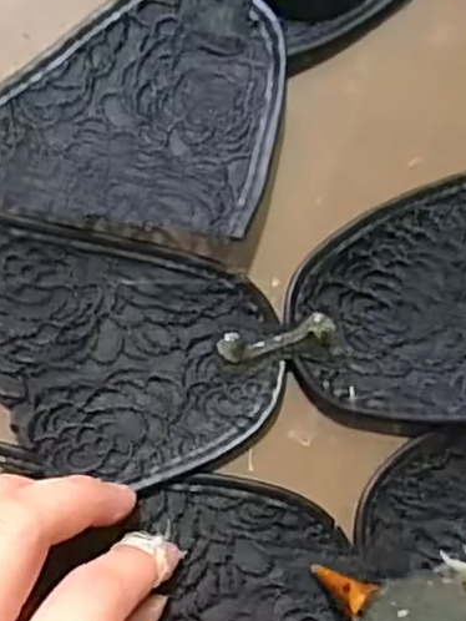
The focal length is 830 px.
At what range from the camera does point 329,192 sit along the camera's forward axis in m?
0.291

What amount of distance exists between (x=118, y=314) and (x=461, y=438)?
12.3cm

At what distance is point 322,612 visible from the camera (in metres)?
0.259

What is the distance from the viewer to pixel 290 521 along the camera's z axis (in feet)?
0.867

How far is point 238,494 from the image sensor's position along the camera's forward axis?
262 millimetres

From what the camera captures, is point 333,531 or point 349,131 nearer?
point 333,531

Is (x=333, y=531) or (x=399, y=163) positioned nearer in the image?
(x=333, y=531)

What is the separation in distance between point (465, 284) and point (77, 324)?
0.436ft

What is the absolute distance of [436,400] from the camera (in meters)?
0.280

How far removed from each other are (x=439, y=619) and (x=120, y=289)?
136 millimetres

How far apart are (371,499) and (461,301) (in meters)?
0.075

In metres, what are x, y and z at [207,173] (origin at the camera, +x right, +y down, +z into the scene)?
(-0.009, -0.042, 0.270)

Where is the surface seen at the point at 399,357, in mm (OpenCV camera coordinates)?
(55, 17, 286)

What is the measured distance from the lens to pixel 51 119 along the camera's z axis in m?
0.268

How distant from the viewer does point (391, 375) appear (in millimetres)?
282

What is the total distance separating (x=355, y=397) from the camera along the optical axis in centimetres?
27.2

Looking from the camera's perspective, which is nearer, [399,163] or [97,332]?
[97,332]

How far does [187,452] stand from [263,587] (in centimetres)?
5.1

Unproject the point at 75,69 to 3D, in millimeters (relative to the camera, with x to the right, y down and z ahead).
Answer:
(-51, -76, 274)

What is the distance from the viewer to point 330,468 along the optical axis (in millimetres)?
274

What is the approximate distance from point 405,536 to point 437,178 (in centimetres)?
12.1
